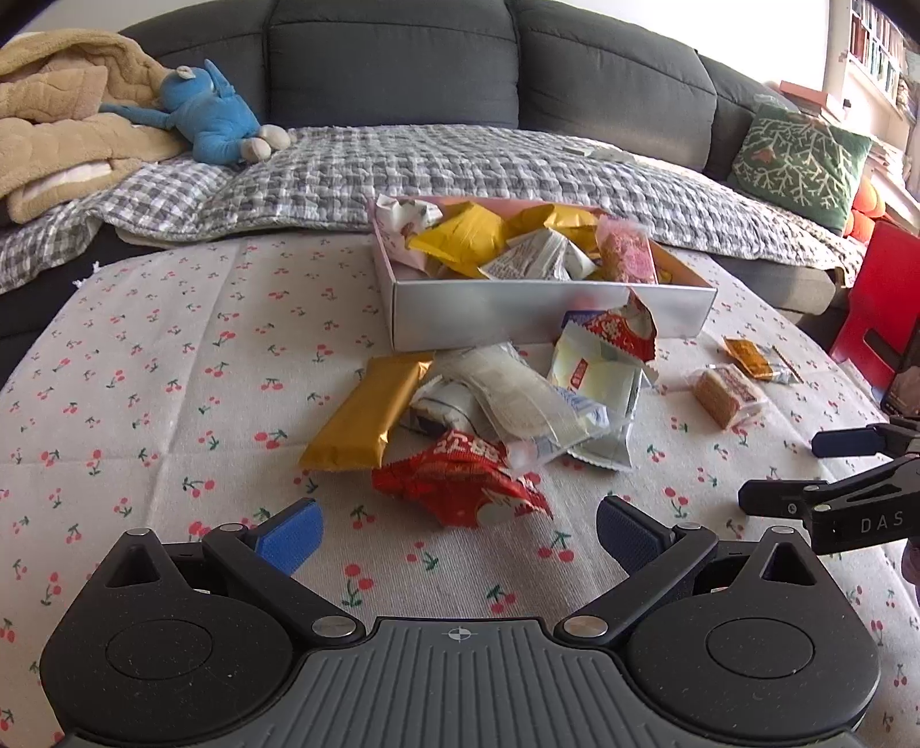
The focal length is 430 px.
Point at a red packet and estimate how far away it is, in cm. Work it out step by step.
Location: (458, 479)
Edge pixels: (444, 525), (488, 442)
Size in pixels = sqrt((488 - 444)^2 + (525 - 442)^2) = 94 px
True size: about 3.7 cm
Distance from the camera = focal length * true size / size in pixels = 430 * 3.7 / 94 = 16.9 cm
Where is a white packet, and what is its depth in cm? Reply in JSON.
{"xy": [538, 255], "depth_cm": 28.2}
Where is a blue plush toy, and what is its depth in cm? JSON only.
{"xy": [202, 105], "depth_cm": 51.0}
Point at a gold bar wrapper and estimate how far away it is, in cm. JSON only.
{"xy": [352, 440], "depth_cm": 18.7}
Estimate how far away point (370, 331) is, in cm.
28.2
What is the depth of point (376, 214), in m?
0.313
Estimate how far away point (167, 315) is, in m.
0.278
